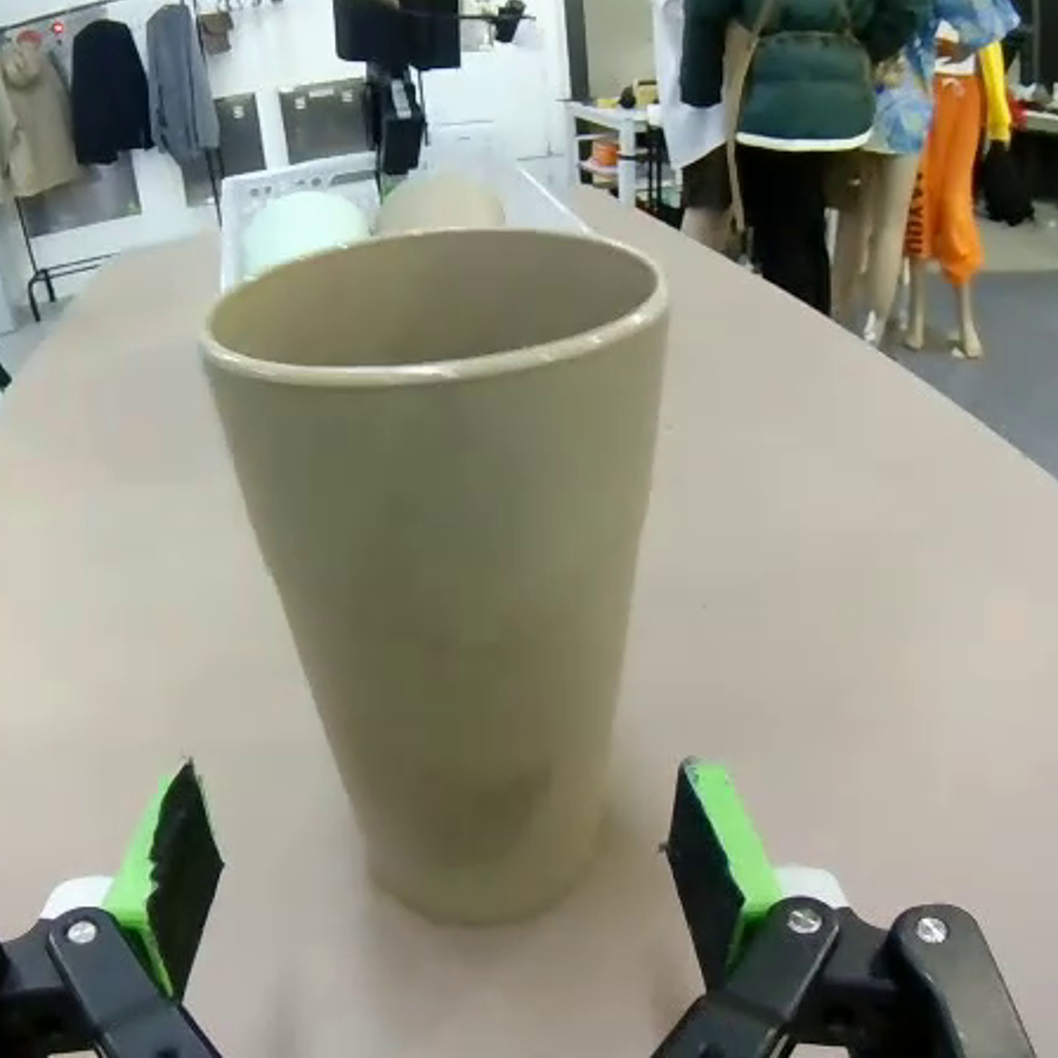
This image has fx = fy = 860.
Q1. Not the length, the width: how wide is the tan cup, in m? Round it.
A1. 0.07 meters

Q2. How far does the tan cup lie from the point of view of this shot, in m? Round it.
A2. 0.12 meters

